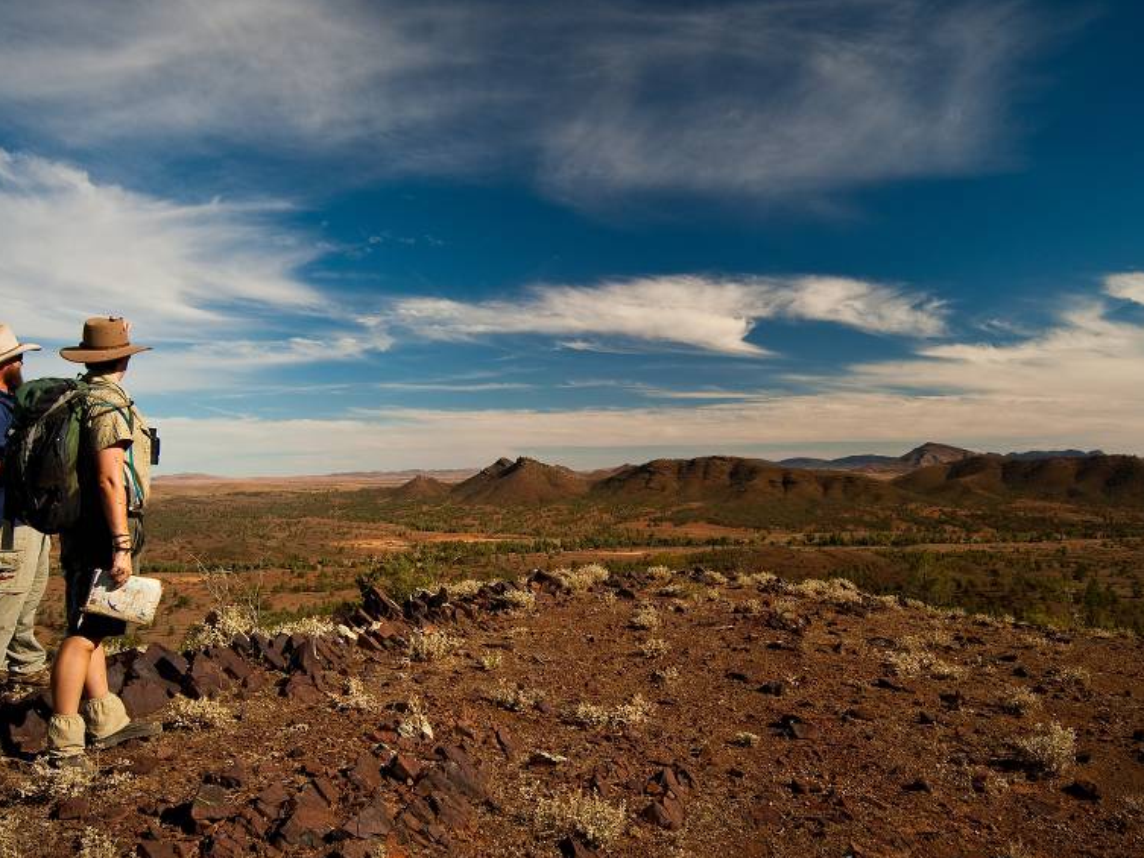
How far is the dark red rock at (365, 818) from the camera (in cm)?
449.6
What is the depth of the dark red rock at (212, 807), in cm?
443.8
